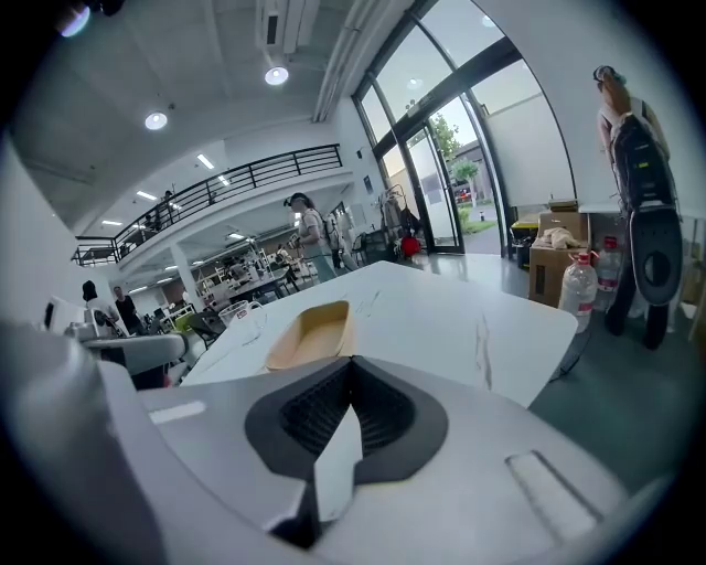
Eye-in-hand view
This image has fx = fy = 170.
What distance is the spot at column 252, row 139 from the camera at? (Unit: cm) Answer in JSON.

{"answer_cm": 354.3}

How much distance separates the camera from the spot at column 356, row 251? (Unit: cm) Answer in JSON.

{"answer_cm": 416.1}

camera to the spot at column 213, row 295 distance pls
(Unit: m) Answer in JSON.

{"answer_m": 3.678}

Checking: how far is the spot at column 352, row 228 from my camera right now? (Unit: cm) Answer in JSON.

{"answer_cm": 493.6}

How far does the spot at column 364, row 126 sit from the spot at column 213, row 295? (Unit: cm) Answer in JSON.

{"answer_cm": 586.9}

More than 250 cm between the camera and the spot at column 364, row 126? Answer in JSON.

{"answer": true}

